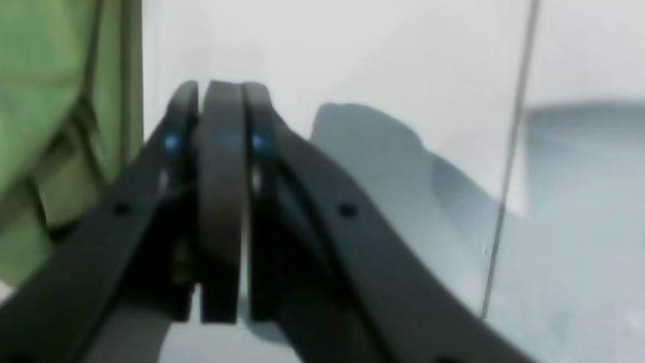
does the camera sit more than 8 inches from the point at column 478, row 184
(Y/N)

N

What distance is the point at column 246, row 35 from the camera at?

In camera coordinates, the point at column 246, row 35 has a depth of 6.9 inches.

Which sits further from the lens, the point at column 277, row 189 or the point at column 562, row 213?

Measured from the camera, the farther of the point at column 562, row 213 and the point at column 277, row 189 is the point at column 562, row 213.

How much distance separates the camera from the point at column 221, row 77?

The point at column 221, row 77 lies at roughly 7.2 inches from the camera.

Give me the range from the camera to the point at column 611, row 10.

From where the picture was taken, the point at column 611, row 10 is about 5.3 inches away.

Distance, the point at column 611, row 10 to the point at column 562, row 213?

From the point at column 611, row 10 to the point at column 562, row 213 it is 2.0 inches.

